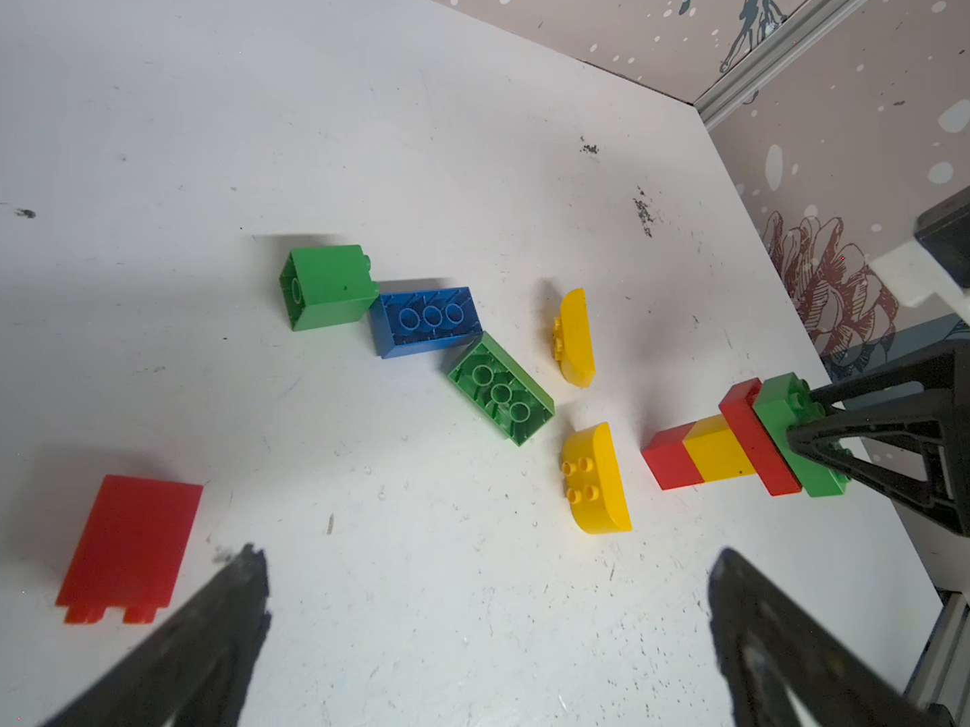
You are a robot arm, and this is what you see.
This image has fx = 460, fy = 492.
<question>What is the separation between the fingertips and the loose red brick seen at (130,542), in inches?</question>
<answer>roughly 5.5 inches</answer>
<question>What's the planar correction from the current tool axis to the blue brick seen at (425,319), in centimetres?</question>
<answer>The in-plane displacement from the gripper axis to the blue brick seen at (425,319) amounts to 3.6 centimetres to the left and 3.9 centimetres down.</answer>
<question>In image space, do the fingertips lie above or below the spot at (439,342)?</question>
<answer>The fingertips appear below the spot at (439,342) in the picture.</answer>
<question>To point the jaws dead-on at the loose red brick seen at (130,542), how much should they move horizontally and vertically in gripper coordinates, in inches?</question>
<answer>Go 4.8 inches to the left and 2.0 inches down.</answer>
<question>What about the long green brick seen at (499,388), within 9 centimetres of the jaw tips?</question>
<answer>no</answer>
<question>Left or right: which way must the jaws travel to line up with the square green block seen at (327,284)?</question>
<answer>Confirmed: left.</answer>
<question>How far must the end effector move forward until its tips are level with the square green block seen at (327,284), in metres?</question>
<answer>Close to 0.155 metres.</answer>
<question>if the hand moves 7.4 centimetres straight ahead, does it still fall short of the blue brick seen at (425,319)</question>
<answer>yes</answer>
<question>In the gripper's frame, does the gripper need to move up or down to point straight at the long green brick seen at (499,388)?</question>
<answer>You'd move down.</answer>
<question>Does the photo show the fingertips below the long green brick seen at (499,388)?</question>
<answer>Yes.</answer>
